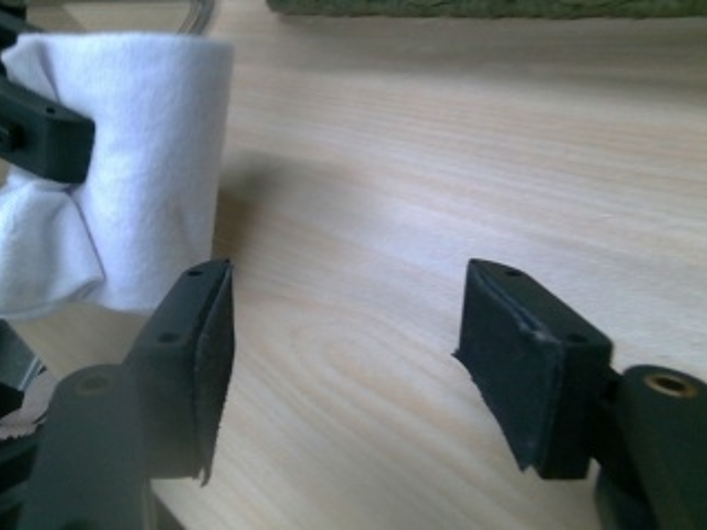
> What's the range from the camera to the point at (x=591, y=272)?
~12.6cm
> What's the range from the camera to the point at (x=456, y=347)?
~13.4cm
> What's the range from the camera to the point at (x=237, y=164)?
~20.1cm
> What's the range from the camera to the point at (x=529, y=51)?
~15.7cm
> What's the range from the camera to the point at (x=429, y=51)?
~17.5cm
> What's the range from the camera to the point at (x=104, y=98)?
~13.1cm
